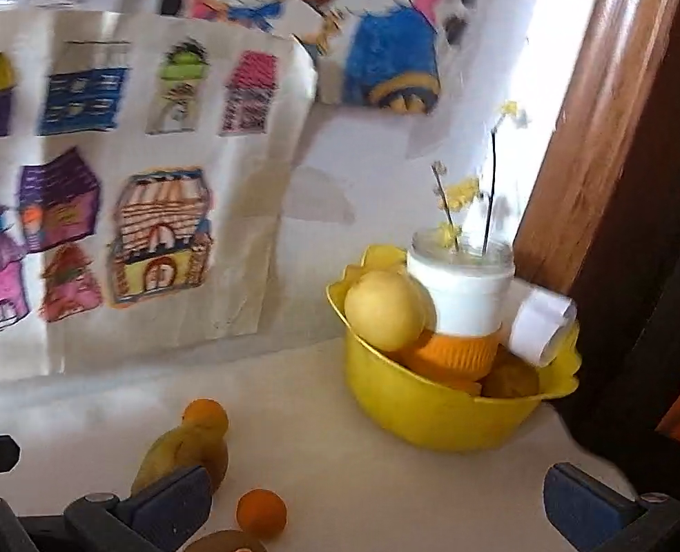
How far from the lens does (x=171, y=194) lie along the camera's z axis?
0.349m

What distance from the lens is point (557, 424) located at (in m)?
0.452

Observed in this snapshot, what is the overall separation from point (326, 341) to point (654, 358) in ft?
1.441

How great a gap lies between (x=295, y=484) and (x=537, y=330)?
22.4 centimetres

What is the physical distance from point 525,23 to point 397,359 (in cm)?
32.8

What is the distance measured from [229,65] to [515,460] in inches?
15.14

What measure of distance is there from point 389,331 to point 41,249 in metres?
0.245

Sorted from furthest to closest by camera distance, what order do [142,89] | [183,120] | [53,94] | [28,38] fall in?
[183,120] > [142,89] > [53,94] > [28,38]

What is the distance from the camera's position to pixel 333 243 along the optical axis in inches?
18.07

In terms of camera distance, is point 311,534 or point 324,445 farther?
point 324,445

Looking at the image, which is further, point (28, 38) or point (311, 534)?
point (311, 534)

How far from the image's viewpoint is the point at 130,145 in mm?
317

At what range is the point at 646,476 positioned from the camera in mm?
647

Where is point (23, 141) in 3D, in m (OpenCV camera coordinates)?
(-0.195, -0.088, 0.268)

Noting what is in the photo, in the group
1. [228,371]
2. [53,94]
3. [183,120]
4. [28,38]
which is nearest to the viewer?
[28,38]

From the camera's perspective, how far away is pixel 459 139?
456 millimetres

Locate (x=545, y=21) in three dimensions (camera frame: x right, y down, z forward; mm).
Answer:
(181, -240, 408)

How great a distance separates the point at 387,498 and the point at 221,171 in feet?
0.876

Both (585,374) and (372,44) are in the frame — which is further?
(585,374)

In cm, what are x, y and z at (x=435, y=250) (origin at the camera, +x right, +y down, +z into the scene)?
(7.0, -2.0, 37.7)

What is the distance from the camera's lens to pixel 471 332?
37.0 cm

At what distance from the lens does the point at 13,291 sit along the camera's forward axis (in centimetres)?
30.8

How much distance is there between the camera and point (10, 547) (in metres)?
0.059
